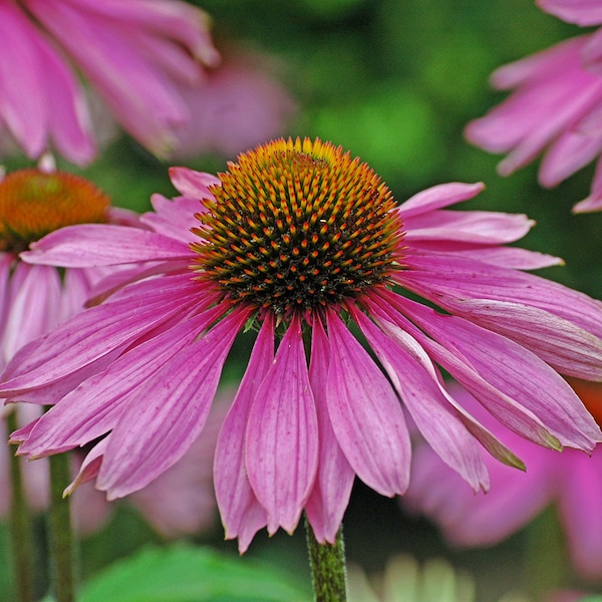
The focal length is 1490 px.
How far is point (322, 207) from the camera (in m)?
0.272
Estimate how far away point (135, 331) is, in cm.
25.4
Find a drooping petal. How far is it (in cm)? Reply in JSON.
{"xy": [234, 448], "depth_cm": 23.3}
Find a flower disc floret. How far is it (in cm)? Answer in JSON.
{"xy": [299, 227], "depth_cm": 27.0}
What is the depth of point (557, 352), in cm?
24.3
